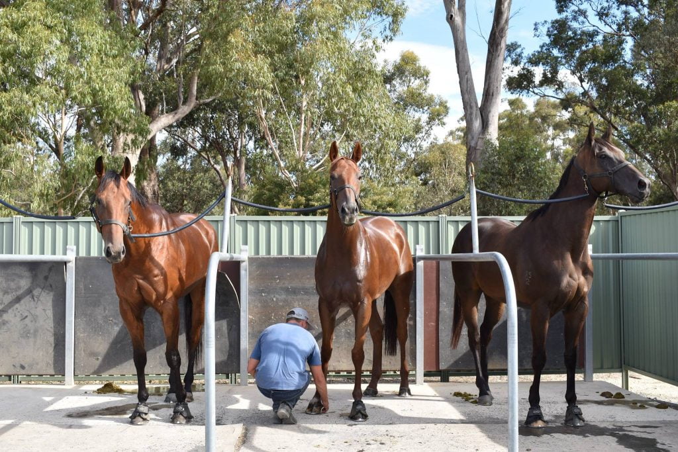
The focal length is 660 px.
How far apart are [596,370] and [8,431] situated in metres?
6.10

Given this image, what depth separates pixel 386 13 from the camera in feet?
78.5

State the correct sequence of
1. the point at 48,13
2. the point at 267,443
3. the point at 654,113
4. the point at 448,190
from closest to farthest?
1. the point at 267,443
2. the point at 48,13
3. the point at 654,113
4. the point at 448,190

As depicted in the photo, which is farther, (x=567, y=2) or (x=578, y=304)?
(x=567, y=2)

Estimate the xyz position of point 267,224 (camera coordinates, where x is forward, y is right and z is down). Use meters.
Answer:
(9.24, -0.99, -0.02)

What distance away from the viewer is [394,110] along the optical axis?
24125 mm

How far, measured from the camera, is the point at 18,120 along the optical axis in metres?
16.0

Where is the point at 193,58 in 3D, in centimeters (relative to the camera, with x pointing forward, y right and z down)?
(2453, -539, -622)

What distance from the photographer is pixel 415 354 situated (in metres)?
7.35

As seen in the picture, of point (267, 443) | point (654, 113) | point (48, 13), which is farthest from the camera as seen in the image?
point (654, 113)

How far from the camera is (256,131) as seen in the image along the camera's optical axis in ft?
94.8

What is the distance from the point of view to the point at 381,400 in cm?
630

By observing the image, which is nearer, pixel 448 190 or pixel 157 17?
pixel 157 17

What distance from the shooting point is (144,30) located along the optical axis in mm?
24516

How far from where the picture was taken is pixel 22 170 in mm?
15898

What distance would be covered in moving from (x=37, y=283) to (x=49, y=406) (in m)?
1.74

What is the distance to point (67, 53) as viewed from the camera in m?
15.9

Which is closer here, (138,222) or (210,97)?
(138,222)

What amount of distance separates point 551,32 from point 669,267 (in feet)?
63.2

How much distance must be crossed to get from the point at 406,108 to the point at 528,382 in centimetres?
2750

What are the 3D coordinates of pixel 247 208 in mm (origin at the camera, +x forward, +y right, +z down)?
(25344, -3490, -685)

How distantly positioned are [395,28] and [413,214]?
1969 cm

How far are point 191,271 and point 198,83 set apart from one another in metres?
20.3
